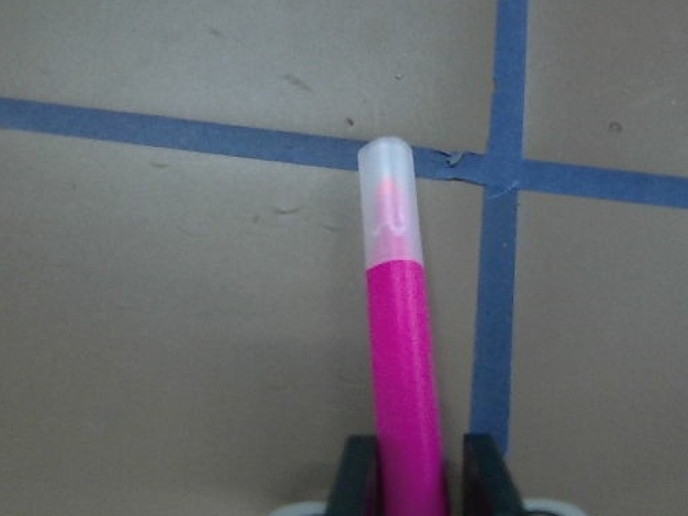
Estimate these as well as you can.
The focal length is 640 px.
<question>How far from the pen near 401,374 is pixel 231,475?</question>
<answer>4.9 cm</answer>
<question>What's the distance from my viewpoint to the pen near 401,374?</question>
<answer>15.0 cm</answer>
<question>What is the depth value of pixel 55,512?</question>
<answer>15.6 cm</answer>
